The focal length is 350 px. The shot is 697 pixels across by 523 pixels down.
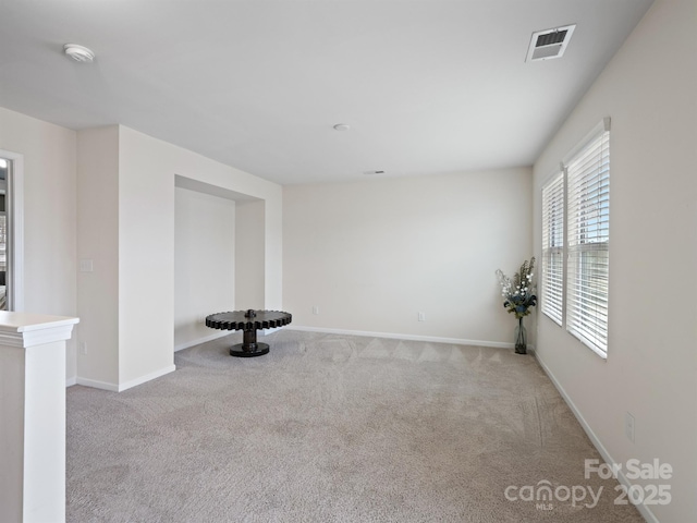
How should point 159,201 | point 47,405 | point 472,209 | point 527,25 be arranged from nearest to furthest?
1. point 47,405
2. point 527,25
3. point 159,201
4. point 472,209

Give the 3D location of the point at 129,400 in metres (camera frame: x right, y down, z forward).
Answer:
(-1.93, 1.22, 3.04)

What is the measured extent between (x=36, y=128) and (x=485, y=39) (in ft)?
12.4

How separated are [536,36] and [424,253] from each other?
138 inches

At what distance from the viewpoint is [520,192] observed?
4734 millimetres

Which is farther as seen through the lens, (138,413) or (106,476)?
(138,413)

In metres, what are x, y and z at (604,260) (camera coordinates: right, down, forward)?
(1.68, 0.00, 2.27)

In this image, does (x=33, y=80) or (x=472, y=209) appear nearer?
(x=33, y=80)

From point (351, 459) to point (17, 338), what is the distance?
5.95 ft

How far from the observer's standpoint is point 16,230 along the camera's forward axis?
300cm

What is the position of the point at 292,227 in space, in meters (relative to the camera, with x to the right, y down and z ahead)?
(-0.97, -0.60, 6.01)

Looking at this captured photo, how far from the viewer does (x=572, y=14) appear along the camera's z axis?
5.60ft

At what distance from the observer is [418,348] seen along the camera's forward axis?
15.9ft

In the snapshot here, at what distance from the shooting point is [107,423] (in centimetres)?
262

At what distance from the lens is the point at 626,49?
1912 mm

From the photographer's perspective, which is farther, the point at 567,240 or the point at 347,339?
the point at 347,339

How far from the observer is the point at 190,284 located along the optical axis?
4887mm

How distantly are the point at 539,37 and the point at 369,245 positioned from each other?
12.6ft

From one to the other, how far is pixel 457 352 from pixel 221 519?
361cm

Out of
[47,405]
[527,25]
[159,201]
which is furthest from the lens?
[159,201]

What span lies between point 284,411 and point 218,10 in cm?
273

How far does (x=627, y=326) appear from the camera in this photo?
1.89m

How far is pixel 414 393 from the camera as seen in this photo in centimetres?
325
